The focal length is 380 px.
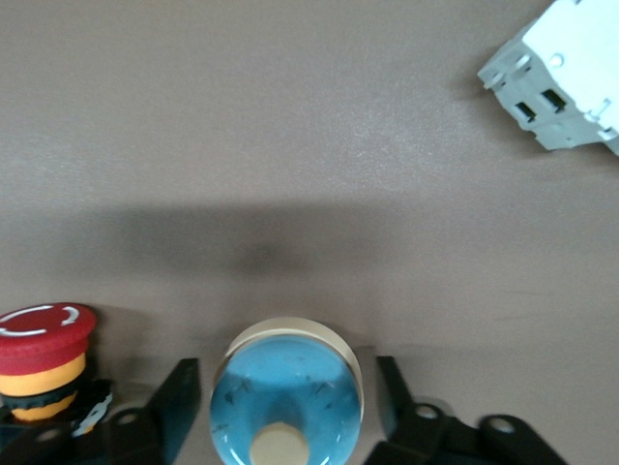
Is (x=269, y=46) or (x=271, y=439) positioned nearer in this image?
(x=271, y=439)

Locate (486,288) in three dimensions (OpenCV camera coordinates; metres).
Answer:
(0.073, 0.022, 0.154)

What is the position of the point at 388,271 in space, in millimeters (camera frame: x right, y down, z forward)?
(32, 16, 155)

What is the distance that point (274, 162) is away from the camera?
5.96 inches

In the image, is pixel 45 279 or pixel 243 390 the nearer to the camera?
pixel 243 390

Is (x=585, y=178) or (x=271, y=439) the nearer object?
(x=271, y=439)

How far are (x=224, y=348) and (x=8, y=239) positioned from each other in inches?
4.10

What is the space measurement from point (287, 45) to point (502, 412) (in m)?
0.18

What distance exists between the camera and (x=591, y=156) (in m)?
0.15

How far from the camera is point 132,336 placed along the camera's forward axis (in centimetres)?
16.2

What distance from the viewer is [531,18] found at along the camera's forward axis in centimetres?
14.1

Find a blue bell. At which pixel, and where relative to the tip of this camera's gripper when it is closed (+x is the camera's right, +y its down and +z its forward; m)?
[287,391], offset (0.003, -0.005, -0.034)

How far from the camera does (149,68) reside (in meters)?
0.15

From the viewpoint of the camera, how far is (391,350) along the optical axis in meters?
0.16

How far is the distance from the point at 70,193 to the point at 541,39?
181mm

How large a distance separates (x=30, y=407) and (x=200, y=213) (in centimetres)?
9.5

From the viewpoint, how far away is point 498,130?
14.7cm

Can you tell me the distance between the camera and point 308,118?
0.15 metres
